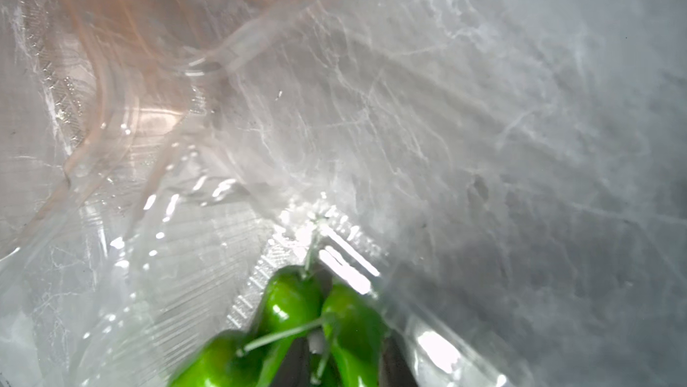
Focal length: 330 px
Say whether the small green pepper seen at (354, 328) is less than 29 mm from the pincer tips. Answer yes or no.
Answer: yes
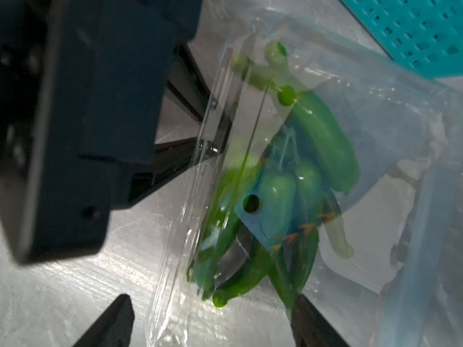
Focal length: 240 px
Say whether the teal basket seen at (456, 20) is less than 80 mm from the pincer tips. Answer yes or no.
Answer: no
